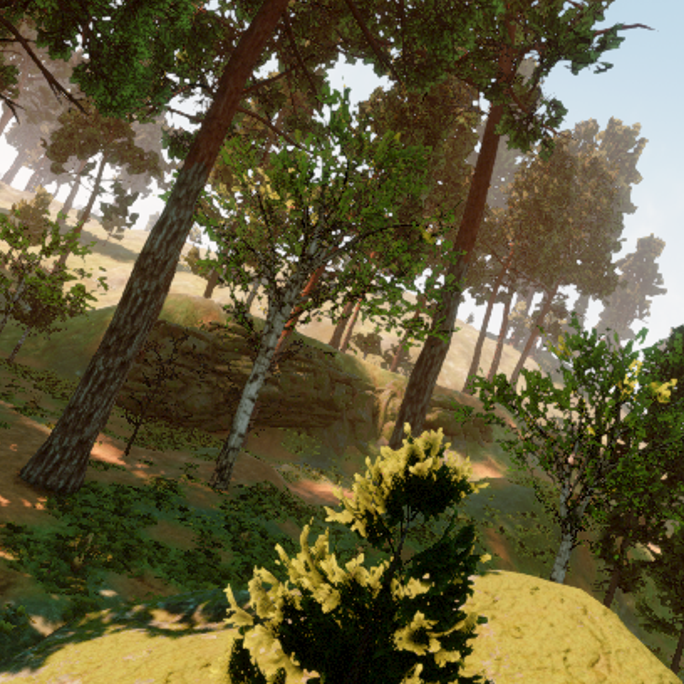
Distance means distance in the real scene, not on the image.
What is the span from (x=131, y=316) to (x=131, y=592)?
7.74m

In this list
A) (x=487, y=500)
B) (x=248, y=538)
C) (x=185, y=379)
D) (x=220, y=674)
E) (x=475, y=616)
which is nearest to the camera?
(x=475, y=616)

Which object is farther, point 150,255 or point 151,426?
point 151,426

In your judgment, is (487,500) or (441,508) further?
(487,500)

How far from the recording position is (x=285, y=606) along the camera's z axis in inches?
235

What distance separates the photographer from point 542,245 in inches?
1994

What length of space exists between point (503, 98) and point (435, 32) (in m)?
4.80

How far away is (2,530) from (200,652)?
7658 mm

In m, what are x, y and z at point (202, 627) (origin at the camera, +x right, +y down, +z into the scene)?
(-2.24, 4.74, 9.61)

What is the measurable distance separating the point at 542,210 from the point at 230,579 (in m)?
48.3

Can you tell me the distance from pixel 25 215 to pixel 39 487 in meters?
47.8

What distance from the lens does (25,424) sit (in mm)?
21323

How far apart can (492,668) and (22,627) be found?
27.9 ft

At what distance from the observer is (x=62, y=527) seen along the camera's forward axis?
15051 millimetres

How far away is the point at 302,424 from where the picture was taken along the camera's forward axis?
38071mm

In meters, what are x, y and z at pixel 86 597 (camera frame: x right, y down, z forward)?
(-5.12, 5.20, 12.09)

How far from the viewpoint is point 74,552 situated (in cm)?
1372

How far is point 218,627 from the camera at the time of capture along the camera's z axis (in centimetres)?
940

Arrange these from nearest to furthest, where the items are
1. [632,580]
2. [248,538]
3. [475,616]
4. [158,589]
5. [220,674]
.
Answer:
1. [475,616]
2. [220,674]
3. [158,589]
4. [248,538]
5. [632,580]

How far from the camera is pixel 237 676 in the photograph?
20.3ft

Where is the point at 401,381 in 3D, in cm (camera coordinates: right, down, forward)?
(505, 309, 4320)

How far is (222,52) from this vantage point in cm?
2920

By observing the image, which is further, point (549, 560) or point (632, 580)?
point (549, 560)
